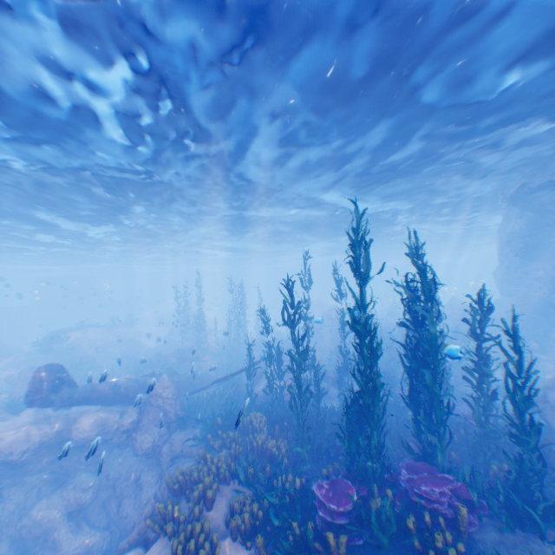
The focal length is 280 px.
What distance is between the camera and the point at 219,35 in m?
6.75

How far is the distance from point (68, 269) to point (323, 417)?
61.1 m

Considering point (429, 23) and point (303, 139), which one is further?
point (303, 139)

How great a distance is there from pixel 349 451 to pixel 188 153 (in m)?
12.8

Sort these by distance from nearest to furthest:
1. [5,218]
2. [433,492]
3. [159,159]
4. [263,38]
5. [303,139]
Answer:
1. [433,492]
2. [263,38]
3. [303,139]
4. [159,159]
5. [5,218]

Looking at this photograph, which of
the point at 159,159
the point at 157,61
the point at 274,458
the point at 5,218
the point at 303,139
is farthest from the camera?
the point at 5,218

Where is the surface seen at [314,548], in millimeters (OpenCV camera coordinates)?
(792, 5821, 5961)

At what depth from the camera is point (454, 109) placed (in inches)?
396

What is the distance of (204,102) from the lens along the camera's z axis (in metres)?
9.09

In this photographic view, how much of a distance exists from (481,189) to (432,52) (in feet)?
48.6

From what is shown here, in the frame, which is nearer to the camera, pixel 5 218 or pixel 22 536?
pixel 22 536

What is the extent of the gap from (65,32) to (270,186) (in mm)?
11078

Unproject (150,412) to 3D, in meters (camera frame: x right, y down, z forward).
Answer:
(-6.55, 6.95, 14.31)

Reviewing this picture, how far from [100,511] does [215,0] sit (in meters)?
19.6

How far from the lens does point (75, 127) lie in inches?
396

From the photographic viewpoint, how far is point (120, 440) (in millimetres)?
13148

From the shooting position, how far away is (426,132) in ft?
37.6

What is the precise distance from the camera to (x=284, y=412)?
42.9ft

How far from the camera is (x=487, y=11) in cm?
647

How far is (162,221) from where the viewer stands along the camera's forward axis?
23.1m

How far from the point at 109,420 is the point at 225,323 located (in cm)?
3845

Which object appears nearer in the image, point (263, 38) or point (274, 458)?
point (263, 38)

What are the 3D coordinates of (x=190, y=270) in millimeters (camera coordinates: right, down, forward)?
(-22043, -1645, 70188)
